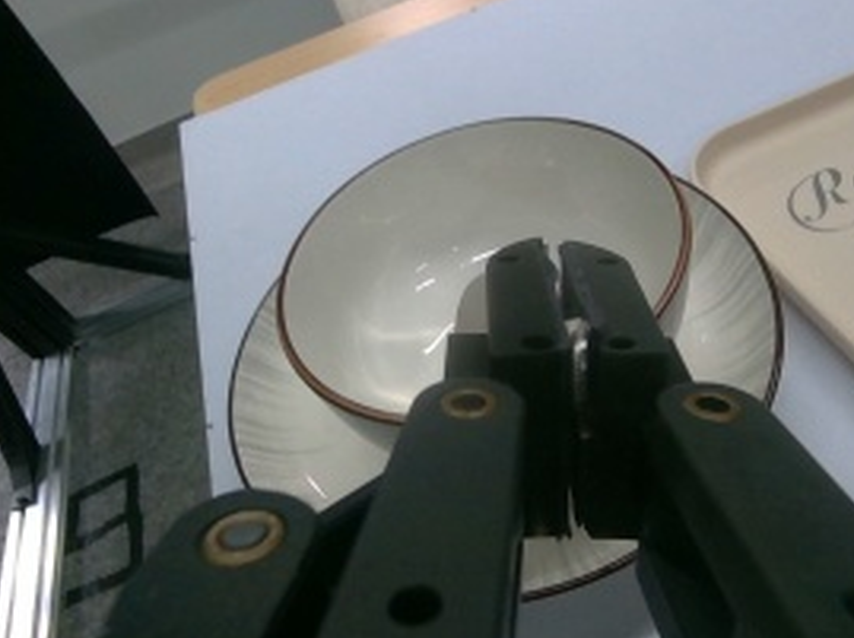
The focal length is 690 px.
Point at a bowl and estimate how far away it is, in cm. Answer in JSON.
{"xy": [503, 182], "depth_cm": 23.0}
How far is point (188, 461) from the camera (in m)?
1.13
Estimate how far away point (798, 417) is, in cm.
21.8
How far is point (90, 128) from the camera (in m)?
1.16
